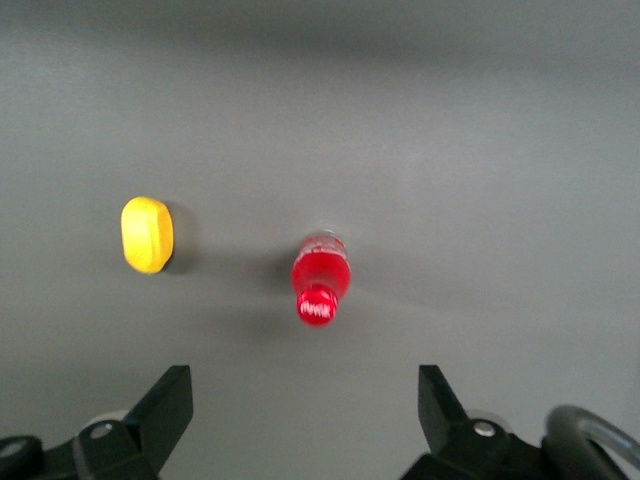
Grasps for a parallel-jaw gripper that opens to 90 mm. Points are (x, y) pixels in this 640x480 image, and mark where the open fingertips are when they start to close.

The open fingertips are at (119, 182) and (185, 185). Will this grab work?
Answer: No

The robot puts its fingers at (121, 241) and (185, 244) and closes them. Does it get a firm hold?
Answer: Yes

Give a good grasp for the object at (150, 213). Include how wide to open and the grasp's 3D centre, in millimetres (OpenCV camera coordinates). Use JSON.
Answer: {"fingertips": [[117, 236], [188, 227]], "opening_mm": 79, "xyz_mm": [-185, -9, 415]}

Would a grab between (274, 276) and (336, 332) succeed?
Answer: Yes

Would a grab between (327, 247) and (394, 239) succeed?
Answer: No

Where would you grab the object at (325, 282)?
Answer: [[285, 281], [355, 287]]

